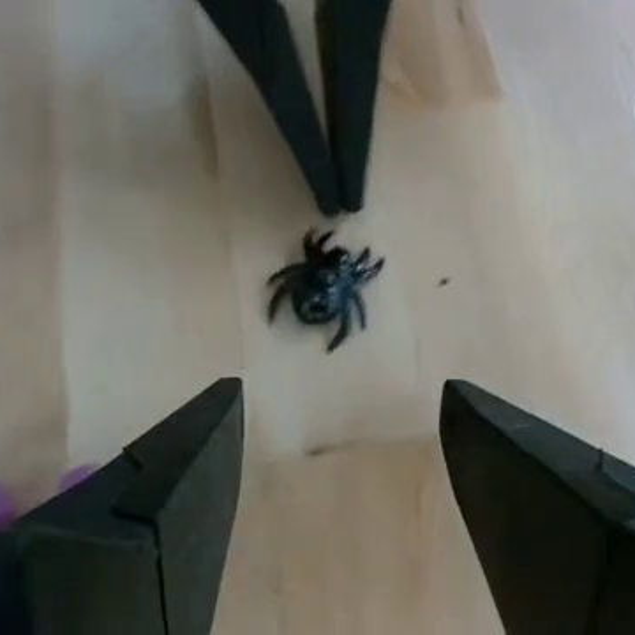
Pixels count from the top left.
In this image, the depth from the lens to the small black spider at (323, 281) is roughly 150 millimeters.
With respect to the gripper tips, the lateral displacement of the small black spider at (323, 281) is 5 millimeters to the left.
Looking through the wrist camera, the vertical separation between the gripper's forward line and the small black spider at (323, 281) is 12 millimeters up.
